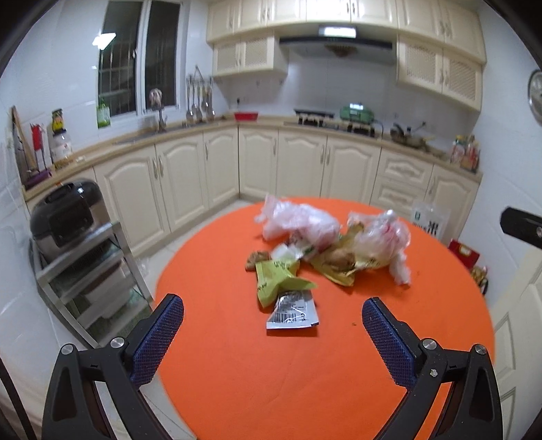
From the lens, the yellow-green wrapper seen at 273,278 is about 1 foot away.
From the lens, point 455,278 is about 1 foot away.
From the lens, the counter seen at 298,161 is about 6 feet away.
From the lens, point 278,132 is about 6 feet away.
From the lens, the silver wrapper seen at 292,312 is about 1 foot away.
From the lens, point 416,93 is about 5 feet away.
